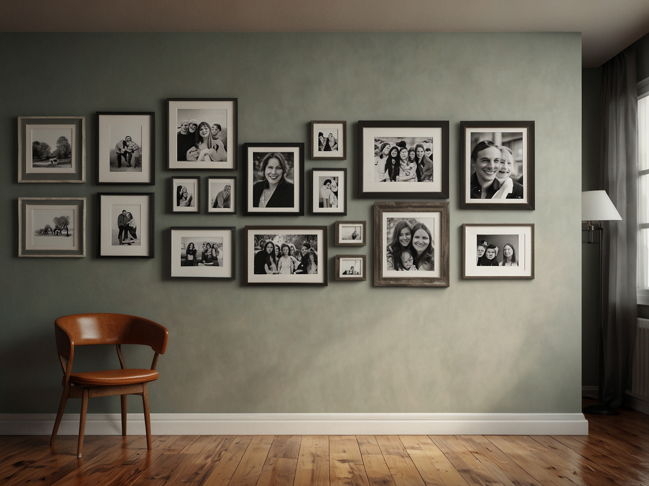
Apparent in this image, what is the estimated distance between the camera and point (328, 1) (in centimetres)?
306

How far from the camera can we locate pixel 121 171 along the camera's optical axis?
345cm

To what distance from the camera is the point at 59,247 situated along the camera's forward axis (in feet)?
11.3

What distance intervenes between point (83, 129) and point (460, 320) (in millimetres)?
3049

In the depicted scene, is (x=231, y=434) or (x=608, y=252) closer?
(x=231, y=434)

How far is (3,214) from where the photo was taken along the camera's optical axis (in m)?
3.47

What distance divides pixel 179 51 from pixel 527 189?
2.71 metres

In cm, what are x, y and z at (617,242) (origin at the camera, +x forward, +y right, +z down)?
(386, 236, 0)

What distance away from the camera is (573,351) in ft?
11.3

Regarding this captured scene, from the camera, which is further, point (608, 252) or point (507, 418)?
point (608, 252)

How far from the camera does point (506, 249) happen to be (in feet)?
11.3

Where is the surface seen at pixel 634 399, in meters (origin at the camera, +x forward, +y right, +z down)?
(3.89, 2.52, 1.27)

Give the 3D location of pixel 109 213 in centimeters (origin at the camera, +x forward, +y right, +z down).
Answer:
(344, -155, -21)

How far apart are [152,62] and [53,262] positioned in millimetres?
1617

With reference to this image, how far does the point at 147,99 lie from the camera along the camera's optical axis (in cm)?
347

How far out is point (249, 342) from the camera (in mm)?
3420

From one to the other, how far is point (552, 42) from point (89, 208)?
11.7ft

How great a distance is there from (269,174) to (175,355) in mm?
1464

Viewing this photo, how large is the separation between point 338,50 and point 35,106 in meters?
2.24

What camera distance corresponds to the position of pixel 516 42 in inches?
137
